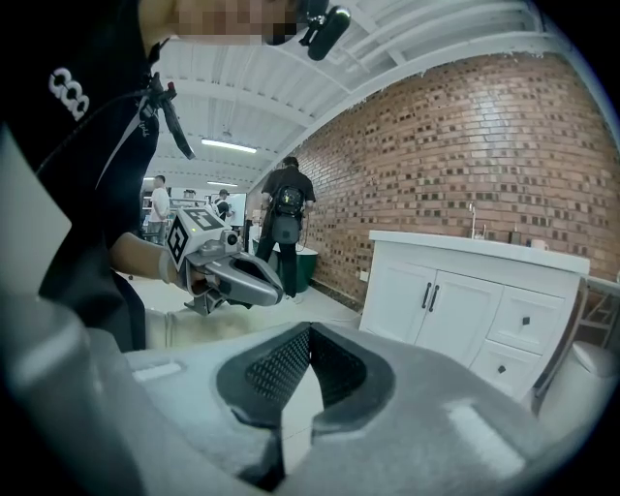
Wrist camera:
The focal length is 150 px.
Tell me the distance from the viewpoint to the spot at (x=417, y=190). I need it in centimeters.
approximately 96.3 centimeters

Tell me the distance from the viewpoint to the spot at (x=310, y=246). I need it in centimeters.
approximately 215.5 centimeters

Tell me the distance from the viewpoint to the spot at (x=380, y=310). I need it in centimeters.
approximately 74.3 centimeters

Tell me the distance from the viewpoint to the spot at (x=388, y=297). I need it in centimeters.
approximately 70.7 centimeters

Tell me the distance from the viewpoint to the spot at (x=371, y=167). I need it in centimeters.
approximately 130.5 centimeters

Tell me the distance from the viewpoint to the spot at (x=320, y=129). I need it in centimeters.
approximately 200.8 centimeters

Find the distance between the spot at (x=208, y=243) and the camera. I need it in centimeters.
approximately 18.5 centimeters

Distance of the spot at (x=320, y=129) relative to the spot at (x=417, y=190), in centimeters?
approximately 192.3 centimeters

